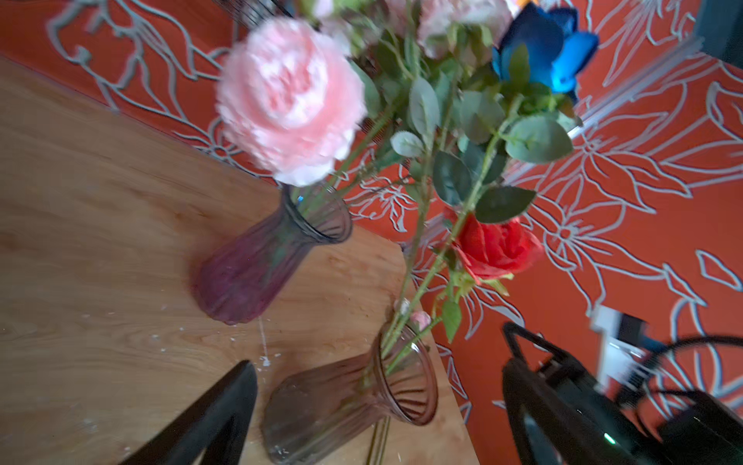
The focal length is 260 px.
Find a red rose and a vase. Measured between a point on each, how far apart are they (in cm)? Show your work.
Red rose: at (496, 249), depth: about 18.9 cm
Vase: at (241, 278), depth: about 32.6 cm
Difference across the image: about 26.2 cm
Depth difference = 32.6 - 18.9 = 13.7 cm
Total distance = sqrt(difference across the image^2 + depth difference^2) = sqrt(26.2^2 + 13.7^2) = 29.6 cm
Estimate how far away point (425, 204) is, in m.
0.237
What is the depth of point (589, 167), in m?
0.727
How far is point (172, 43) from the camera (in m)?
0.398
